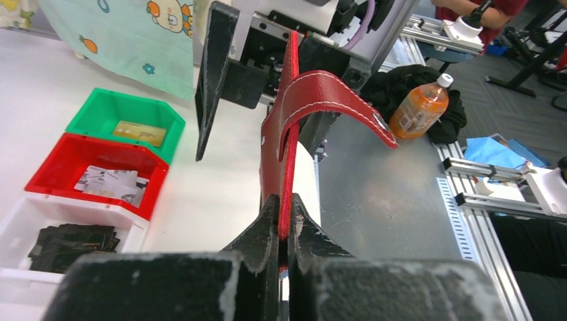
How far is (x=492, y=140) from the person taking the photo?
2.072 metres

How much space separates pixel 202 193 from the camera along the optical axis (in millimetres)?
590

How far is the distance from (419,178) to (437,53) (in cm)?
87.4

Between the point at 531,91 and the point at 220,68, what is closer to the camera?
the point at 220,68

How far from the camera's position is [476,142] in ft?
6.902

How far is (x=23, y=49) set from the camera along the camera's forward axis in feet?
2.270

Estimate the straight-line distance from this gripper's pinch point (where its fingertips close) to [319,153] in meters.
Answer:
0.581

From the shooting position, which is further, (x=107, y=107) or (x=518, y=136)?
(x=518, y=136)

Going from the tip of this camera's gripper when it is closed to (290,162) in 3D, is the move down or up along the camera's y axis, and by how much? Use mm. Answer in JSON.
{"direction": "up", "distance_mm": 18}

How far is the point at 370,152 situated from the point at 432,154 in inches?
7.94

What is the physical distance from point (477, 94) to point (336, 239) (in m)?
2.966

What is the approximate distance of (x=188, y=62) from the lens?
0.579m

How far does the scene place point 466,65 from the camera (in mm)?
3159

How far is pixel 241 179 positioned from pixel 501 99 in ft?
10.749

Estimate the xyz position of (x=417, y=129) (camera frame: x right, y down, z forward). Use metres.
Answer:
(0.353, -0.087, 0.786)

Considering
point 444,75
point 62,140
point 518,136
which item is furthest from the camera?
point 518,136

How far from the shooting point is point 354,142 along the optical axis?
0.779m

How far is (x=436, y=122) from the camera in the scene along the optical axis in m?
0.844

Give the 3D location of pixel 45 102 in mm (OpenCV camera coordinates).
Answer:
(-529, -128, 623)

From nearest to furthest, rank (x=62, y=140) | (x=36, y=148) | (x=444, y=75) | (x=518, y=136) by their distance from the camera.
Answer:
1. (x=62, y=140)
2. (x=36, y=148)
3. (x=444, y=75)
4. (x=518, y=136)

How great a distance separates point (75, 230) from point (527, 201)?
1087 millimetres

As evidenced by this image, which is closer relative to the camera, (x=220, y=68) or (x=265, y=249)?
(x=265, y=249)

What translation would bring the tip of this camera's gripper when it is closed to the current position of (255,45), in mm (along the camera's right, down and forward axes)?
(-27, -120, 102)

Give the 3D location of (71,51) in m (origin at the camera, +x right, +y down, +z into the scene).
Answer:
(-0.548, -0.279, 0.725)

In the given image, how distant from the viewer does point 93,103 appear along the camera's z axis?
0.569 meters

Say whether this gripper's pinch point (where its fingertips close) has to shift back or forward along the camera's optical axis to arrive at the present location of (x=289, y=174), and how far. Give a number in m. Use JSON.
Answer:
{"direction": "back", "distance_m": 0.039}

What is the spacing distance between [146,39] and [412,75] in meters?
0.724
